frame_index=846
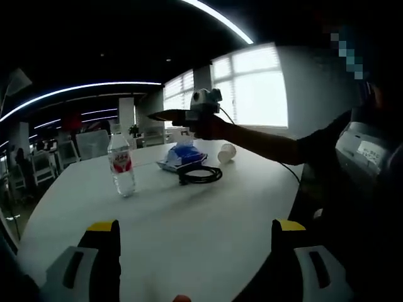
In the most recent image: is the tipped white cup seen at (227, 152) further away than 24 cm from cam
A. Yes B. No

A.

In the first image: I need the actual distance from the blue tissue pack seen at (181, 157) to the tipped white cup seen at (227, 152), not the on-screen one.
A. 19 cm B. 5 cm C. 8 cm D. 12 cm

A.

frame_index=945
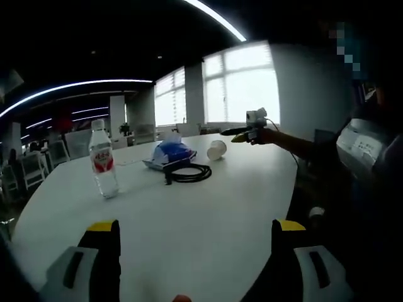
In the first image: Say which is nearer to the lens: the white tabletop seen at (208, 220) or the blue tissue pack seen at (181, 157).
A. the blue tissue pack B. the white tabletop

B.

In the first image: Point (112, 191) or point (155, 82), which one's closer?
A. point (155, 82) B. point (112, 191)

B.

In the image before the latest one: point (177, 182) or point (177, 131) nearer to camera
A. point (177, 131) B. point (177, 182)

B.

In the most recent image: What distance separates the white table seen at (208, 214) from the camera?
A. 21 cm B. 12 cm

A.

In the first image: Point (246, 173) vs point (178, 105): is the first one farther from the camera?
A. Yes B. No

B.

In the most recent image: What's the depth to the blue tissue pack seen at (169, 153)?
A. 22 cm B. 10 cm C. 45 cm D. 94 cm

C.

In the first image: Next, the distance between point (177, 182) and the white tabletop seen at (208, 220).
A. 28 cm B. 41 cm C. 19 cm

C.

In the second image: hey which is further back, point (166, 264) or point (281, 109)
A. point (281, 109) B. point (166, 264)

A.

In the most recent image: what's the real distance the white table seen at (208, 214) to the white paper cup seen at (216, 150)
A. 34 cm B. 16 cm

A.

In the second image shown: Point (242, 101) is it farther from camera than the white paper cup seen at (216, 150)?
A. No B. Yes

B.

